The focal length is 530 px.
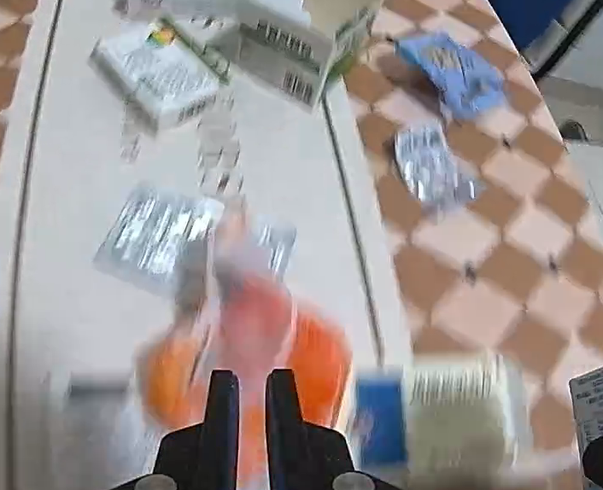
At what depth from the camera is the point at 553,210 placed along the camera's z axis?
0.402m

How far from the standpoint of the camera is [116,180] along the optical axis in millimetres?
339

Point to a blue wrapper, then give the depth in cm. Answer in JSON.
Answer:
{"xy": [449, 70], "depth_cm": 42.7}

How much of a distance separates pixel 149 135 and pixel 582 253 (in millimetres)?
348

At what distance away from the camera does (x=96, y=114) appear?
14.28 inches

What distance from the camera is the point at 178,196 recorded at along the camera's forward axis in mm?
342

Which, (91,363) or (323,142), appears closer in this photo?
(91,363)

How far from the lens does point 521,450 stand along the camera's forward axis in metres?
0.304

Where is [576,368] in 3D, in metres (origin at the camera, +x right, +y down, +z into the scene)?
(0.201, 0.087, 0.338)

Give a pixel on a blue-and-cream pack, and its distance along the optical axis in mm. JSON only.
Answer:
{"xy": [449, 420], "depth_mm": 305}

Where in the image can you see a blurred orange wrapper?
(244, 343)

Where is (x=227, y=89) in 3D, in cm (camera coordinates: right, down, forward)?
(-5.6, -12.1, 39.5)

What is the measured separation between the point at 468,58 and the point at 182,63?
25.1 centimetres

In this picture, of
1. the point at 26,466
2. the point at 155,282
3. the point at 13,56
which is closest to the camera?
the point at 26,466

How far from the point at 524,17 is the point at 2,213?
1.046 meters

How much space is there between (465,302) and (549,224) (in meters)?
0.116

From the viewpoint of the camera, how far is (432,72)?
418mm

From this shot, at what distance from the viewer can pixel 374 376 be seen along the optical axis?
1.016ft

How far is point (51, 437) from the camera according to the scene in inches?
10.11

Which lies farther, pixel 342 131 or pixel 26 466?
pixel 342 131
